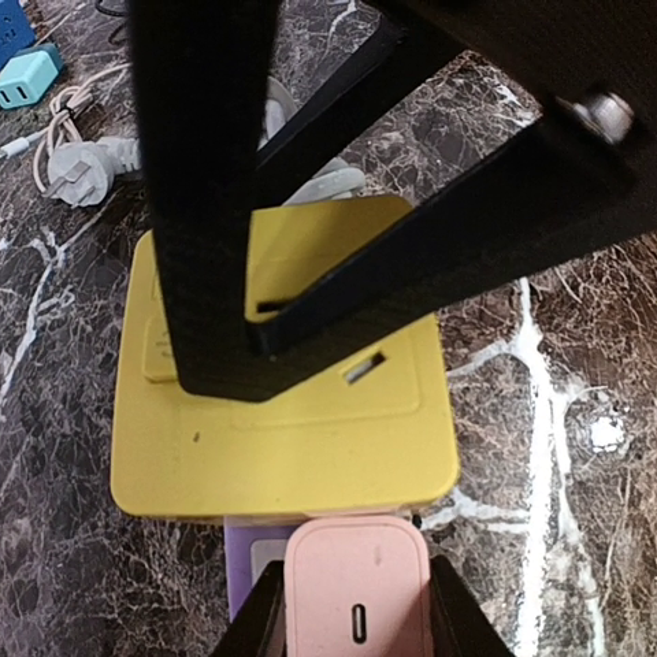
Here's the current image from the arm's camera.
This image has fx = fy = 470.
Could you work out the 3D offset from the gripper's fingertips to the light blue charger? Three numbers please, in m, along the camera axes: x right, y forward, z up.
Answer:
(-0.224, 0.147, 0.231)
